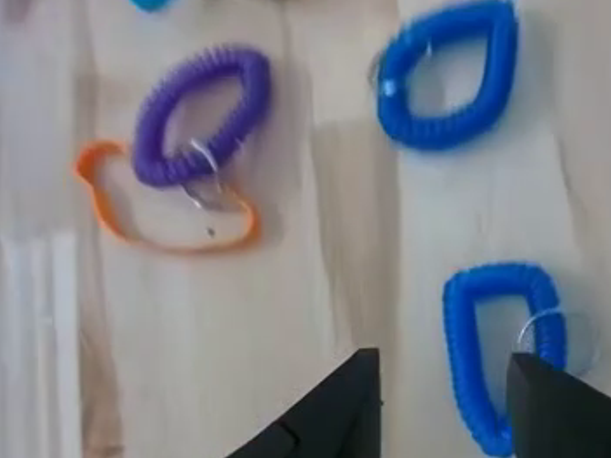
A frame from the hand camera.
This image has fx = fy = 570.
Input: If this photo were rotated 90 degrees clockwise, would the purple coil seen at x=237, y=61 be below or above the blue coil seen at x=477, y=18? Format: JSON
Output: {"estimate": "above"}
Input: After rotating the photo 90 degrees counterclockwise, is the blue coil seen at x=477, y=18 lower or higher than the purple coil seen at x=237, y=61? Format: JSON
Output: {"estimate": "higher"}
